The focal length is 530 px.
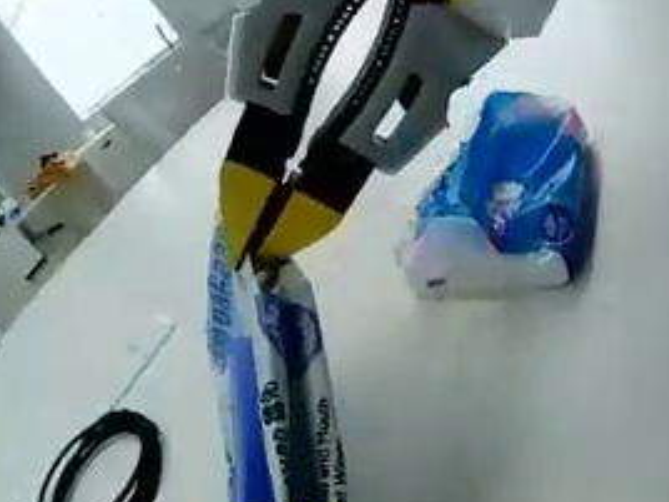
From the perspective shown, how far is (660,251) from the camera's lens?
0.229 m

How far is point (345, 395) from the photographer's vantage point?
28.1 centimetres

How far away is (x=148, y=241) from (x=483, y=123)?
525mm

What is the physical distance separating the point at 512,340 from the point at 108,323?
46.6cm

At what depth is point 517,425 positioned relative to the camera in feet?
0.687

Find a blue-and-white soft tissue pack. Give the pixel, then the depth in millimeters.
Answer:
[505, 193], 279 millimeters

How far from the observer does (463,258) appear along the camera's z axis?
27.1 centimetres

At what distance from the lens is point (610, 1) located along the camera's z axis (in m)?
0.472

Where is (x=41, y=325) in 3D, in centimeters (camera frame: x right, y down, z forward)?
(-45.0, 11.3, 71.8)

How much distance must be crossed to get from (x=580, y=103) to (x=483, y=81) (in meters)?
0.140

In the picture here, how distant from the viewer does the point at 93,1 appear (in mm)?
3122

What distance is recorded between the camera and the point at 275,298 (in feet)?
0.584

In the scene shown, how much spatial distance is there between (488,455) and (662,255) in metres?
0.131

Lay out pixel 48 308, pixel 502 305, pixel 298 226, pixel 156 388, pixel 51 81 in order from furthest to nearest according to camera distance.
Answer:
pixel 51 81
pixel 48 308
pixel 156 388
pixel 502 305
pixel 298 226

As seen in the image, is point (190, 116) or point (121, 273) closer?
point (121, 273)

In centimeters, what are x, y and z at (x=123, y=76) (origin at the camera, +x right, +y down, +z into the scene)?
(-156.0, -132.9, 359.2)

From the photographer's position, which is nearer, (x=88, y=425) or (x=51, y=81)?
(x=88, y=425)

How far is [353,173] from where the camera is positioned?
19.0 centimetres

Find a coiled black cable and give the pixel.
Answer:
[101,488]
